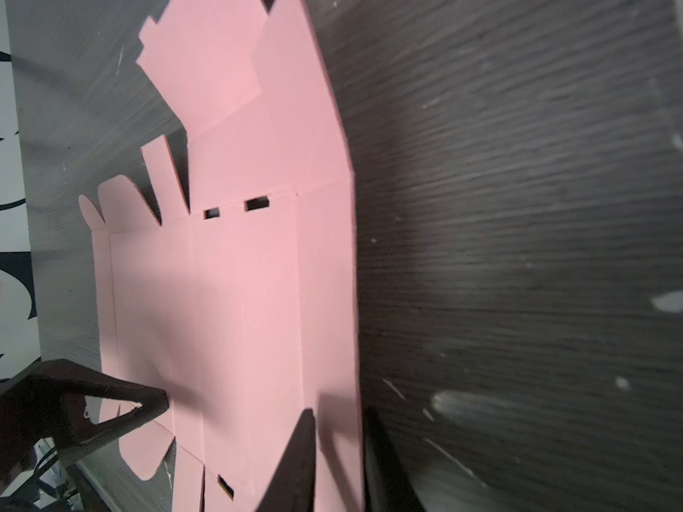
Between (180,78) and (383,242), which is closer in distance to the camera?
(383,242)

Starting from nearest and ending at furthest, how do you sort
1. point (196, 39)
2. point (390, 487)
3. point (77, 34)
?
point (390, 487), point (196, 39), point (77, 34)

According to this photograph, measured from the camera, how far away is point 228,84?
0.122 metres

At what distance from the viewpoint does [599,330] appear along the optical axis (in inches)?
2.79

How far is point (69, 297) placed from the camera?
34.6 cm

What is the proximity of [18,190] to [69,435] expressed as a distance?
0.570 m

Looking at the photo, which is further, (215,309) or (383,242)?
(215,309)

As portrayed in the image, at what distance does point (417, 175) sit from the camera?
0.094 metres

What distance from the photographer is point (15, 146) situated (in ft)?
1.688

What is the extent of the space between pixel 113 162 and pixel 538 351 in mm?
302

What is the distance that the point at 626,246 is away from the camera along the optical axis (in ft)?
0.221

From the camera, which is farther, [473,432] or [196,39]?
[196,39]

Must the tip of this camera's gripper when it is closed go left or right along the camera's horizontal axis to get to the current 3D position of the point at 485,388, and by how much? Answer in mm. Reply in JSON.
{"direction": "right", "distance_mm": 45}

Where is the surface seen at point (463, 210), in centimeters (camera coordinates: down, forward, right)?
(-1.3, 8.7, 3.7)

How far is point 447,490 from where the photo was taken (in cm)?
9.4

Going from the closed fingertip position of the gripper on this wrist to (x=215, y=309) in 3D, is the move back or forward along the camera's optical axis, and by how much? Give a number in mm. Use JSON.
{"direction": "forward", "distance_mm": 49}

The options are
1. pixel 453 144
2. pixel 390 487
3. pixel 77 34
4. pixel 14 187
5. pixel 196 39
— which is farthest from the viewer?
pixel 14 187

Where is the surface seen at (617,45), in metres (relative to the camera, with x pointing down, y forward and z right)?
(-0.045, 0.066, 0.063)

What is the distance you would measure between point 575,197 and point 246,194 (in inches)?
4.36

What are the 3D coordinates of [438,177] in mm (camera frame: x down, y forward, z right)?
(-23, 90, 30)

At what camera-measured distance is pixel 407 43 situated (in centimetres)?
9.3

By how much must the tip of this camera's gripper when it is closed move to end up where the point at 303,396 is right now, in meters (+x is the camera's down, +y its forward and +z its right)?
(0.003, 0.023, -0.014)

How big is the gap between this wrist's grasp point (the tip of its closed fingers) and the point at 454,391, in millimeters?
39

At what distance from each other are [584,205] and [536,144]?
0.019 m

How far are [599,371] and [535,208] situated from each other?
4.1 centimetres

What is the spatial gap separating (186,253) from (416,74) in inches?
5.45

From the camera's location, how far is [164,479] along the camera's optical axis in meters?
0.215
